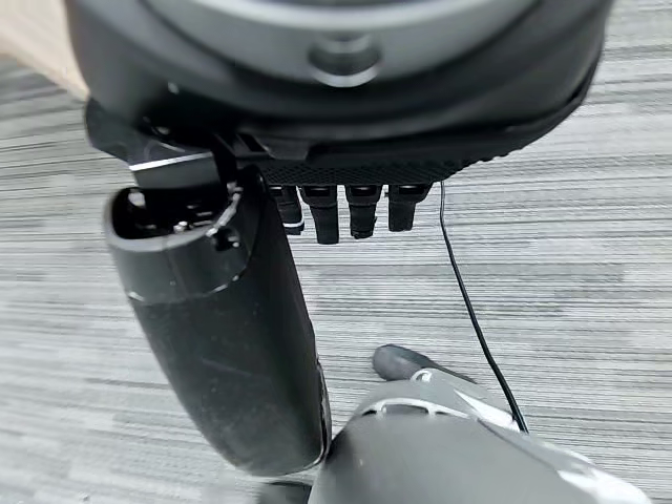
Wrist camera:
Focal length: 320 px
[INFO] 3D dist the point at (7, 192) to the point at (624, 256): 131.9 cm
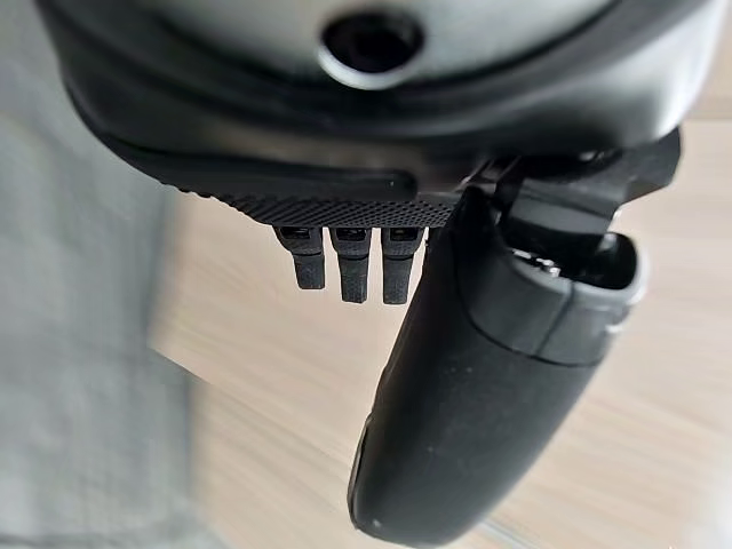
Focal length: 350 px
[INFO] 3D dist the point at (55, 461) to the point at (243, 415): 30.3 cm
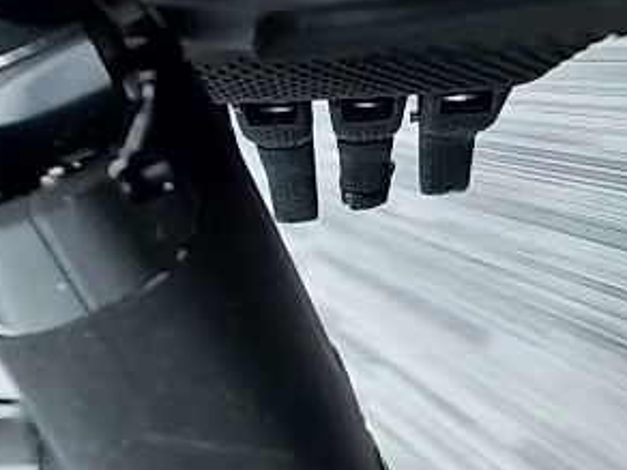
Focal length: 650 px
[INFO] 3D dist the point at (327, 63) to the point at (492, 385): 81.4 cm
